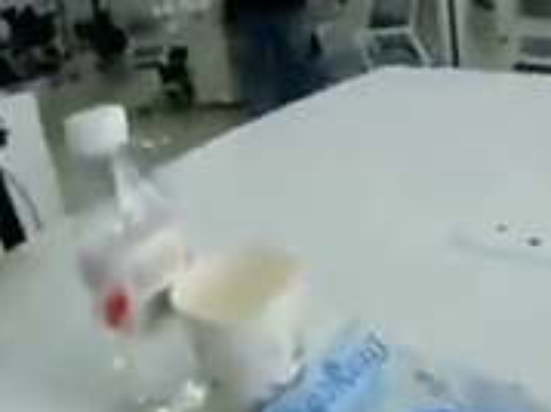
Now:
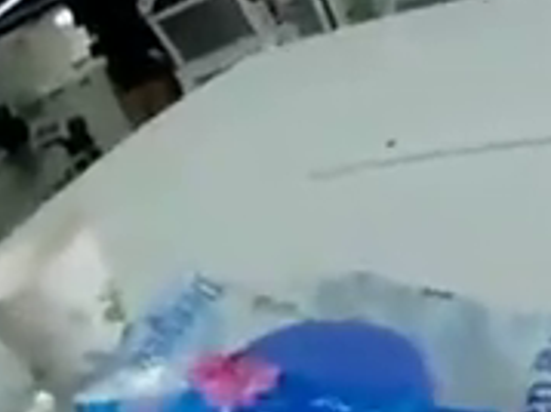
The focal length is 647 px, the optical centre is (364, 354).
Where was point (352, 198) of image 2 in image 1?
[495, 287]
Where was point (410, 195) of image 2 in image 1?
[548, 305]
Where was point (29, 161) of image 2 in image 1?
[118, 74]
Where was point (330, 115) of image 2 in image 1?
[475, 179]
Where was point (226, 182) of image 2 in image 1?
[371, 217]
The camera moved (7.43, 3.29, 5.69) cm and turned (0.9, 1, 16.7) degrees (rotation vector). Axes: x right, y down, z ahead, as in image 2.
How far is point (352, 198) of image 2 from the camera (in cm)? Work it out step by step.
In image 1: (495, 287)
Lens distortion: small
Corrected for the turn = (495, 287) rotated by (-0.9, -1, -16.7) degrees = (460, 264)
Shift in x = 460 − 352 = 108 px
Pixels from centre = 460 − 364 = 96 px
Depth = (focal length × move right − pixels from centre × move ahead) ÷ shift = (647 × 7.43 − 96 × 5.69) ÷ 108 = (4807.21 − 546.24) ÷ 108 = 4260.97 ÷ 108 = 39.5 cm
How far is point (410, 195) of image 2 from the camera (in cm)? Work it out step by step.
In image 1: (548, 305)
Lens distortion: too large to triangulate
Depth ≈ 36.2 cm
